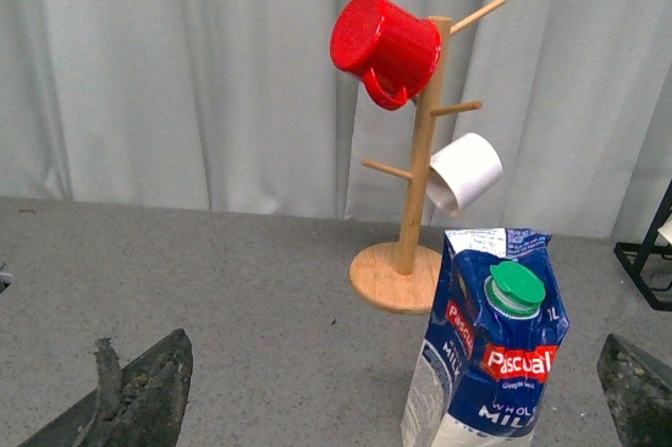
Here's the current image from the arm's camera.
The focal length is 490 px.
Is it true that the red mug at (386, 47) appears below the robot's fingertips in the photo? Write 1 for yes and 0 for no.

0

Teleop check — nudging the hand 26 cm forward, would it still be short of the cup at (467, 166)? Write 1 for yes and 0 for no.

1

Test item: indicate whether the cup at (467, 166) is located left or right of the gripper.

right

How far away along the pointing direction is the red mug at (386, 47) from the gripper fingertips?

around 342 mm

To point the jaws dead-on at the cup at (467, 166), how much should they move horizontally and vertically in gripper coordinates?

117 mm right, then 104 mm down

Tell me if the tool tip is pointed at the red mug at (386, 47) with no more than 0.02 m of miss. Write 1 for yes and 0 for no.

0

